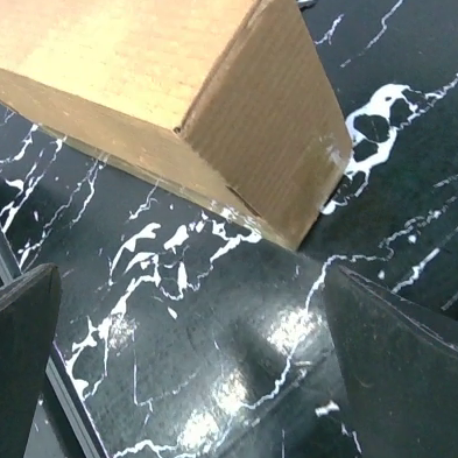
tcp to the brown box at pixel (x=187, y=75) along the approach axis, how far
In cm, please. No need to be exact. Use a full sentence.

Along where the gripper points, the separation between its tips and the brown box at pixel (x=187, y=75) is 2 centimeters.

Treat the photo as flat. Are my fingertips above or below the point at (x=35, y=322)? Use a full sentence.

The fingertips appear above the point at (x=35, y=322) in the photo.

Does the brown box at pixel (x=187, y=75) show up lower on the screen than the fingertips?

No.

